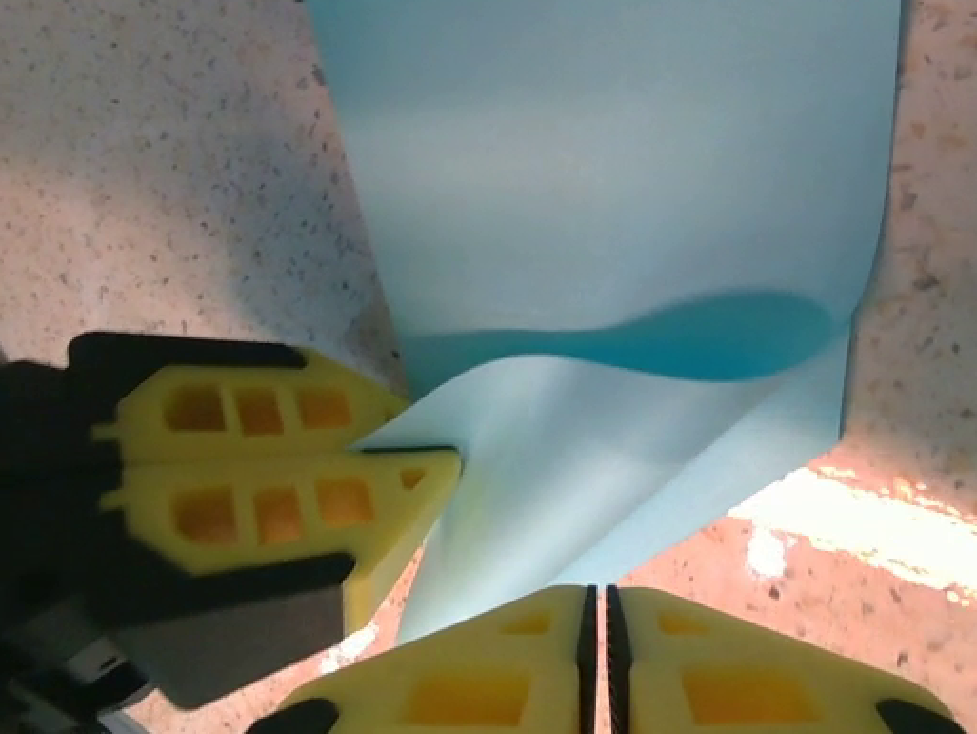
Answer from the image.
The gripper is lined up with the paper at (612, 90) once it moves 0.2 centimetres right and 5.5 centimetres up.
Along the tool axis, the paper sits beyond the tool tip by 6.1 centimetres.
